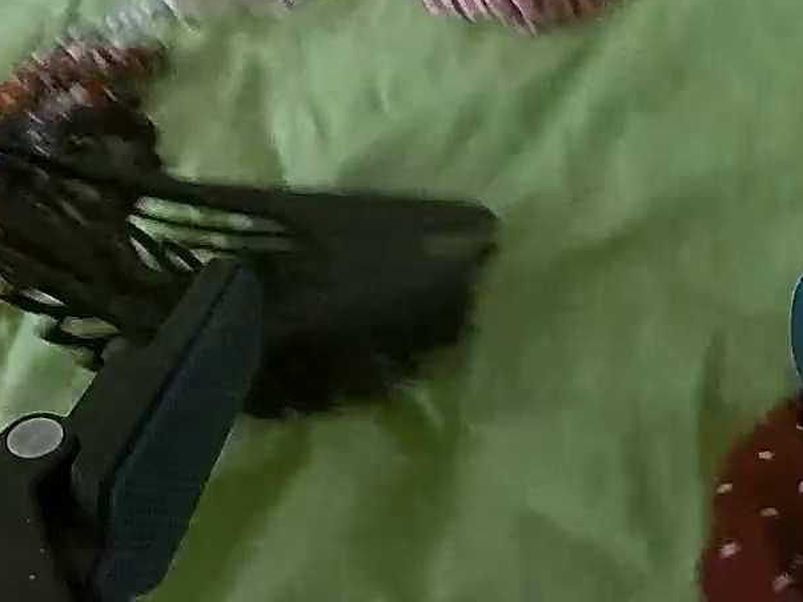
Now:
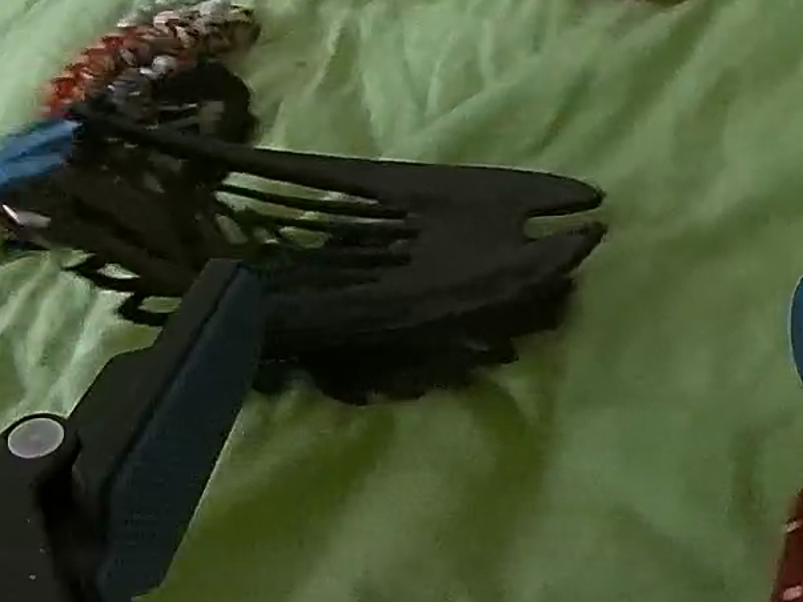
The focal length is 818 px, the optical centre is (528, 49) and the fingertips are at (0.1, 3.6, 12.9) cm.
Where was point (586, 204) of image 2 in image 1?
[483, 225]
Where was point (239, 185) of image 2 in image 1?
[151, 212]
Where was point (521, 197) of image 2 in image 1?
[422, 220]
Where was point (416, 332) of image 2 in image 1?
[329, 349]
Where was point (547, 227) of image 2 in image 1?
[447, 247]
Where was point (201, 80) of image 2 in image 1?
[112, 113]
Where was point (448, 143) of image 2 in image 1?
[350, 170]
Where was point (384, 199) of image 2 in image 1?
[294, 224]
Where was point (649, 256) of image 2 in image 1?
[542, 272]
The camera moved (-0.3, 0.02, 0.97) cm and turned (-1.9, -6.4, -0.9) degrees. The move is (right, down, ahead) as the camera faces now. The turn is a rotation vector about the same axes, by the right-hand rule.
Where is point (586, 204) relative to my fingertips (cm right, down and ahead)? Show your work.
Match in image 1: (483, 225)
Lens distortion: too large to triangulate
Depth by eye ~ 14.9 cm
Right of the camera = (x - centre x) * depth / focal length = (586 - 528) * 14.9 / 818 = 1.1 cm
Down from the camera = (y - centre y) * depth / focal length = (204 - 49) * 14.9 / 818 = 2.8 cm
Offset = (right, down, depth) - fingertips = (1.1, 2.8, 14.9) - (0.1, 3.6, 12.9) = (1.0, -0.8, 2.0) cm
Is that point where the fingertips would close? no
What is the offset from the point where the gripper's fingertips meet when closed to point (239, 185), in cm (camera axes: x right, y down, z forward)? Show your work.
Match in image 1: (151, 212)
Lens distortion: too large to triangulate
Depth by eye ~ 17.0 cm
Right of the camera ~ -6.4 cm
Down from the camera ~ 3.0 cm
Offset = (right, down, depth) - fingertips = (-6.4, 3.0, 17.0) - (0.1, 3.6, 12.9) = (-6.5, -0.6, 4.1) cm
Is that point where the fingertips would close? no
